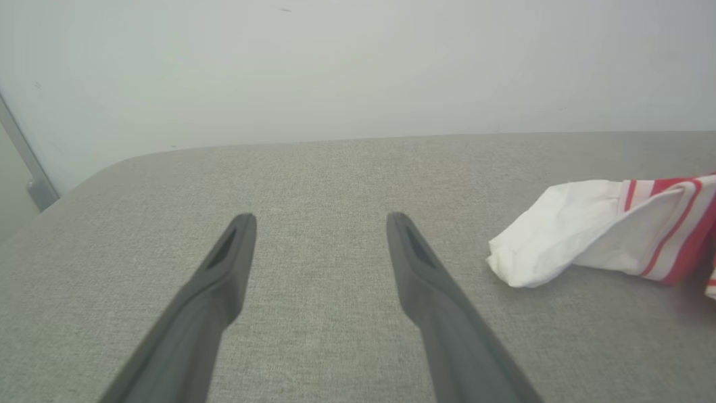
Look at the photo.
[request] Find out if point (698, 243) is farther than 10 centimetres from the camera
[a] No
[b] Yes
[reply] b
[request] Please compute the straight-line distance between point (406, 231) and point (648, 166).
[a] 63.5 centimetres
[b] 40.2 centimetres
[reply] b
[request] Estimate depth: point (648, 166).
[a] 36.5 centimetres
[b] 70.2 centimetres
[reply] a
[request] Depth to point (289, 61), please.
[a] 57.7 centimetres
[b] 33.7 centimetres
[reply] a
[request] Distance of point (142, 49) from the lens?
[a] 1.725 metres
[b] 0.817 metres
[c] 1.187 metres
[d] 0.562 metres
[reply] d
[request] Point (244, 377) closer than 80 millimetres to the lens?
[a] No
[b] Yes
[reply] a
